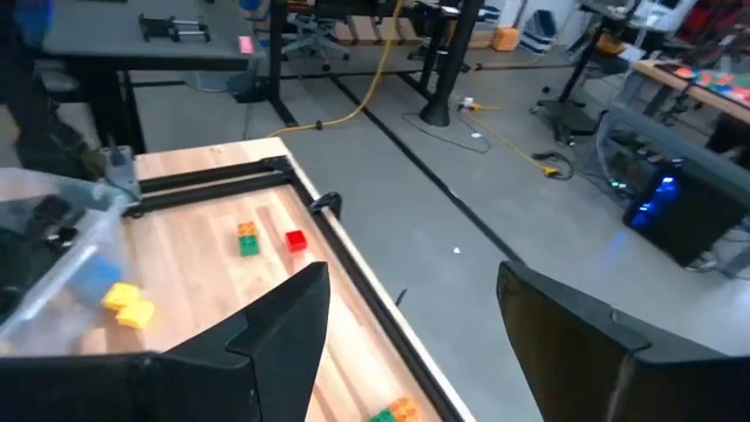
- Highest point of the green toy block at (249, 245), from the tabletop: 24 mm
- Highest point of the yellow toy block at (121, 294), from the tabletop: 33 mm
